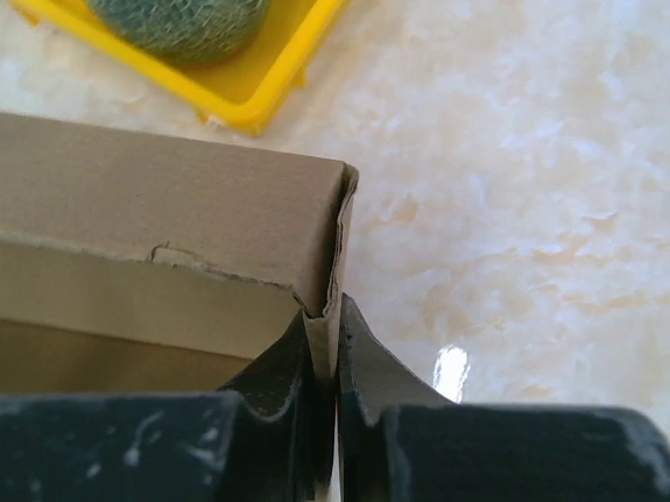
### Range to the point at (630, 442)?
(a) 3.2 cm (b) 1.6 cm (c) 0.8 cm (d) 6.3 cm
a

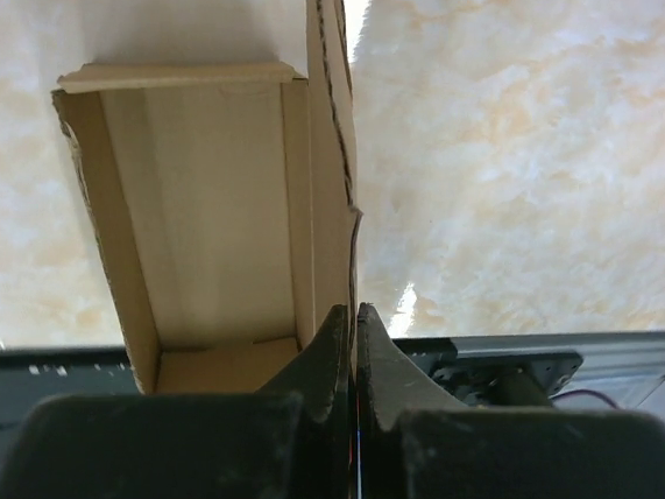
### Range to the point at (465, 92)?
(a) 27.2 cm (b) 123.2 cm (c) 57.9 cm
a

